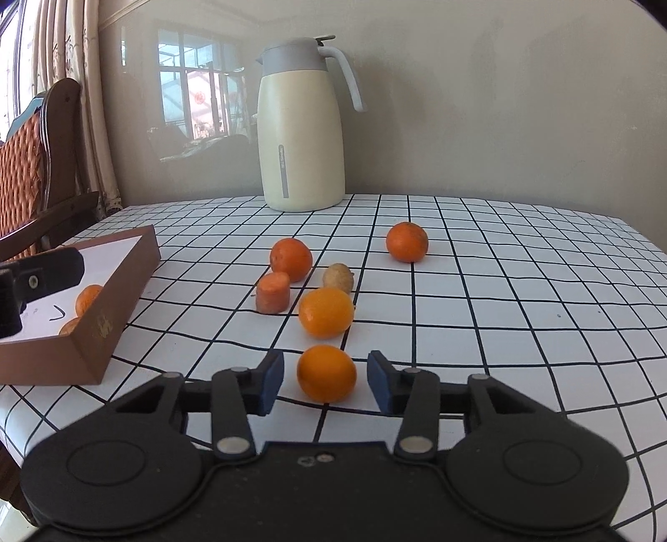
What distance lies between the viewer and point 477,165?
1.558 feet

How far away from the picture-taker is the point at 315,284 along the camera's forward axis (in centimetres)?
27.2

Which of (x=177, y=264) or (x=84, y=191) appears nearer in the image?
(x=177, y=264)

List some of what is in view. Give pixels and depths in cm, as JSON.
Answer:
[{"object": "checked table", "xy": [521, 292], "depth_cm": 23.7}, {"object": "carrot stub", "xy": [273, 292], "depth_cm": 22.9}, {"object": "small tan fruit", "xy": [339, 279], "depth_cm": 24.0}, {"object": "cream jug", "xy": [301, 125], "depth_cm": 39.2}]

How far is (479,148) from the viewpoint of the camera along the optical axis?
460 mm

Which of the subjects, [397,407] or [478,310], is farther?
[478,310]

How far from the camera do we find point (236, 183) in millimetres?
601

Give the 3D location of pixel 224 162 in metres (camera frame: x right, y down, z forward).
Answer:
(-0.210, -0.249, 0.584)

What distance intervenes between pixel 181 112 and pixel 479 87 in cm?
59.0

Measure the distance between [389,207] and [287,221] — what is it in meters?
0.154

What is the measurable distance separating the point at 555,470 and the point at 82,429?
3.99 inches

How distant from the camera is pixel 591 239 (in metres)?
0.326

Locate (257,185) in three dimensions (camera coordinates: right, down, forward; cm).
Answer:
(-13.9, -19.6, 59.3)

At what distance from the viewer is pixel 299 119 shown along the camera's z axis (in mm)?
389

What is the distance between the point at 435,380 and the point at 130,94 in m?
0.836

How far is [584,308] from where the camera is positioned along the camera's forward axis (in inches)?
8.02

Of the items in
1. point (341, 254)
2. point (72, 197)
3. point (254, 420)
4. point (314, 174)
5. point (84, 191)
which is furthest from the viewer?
point (84, 191)

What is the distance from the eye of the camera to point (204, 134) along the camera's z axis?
1.849 feet
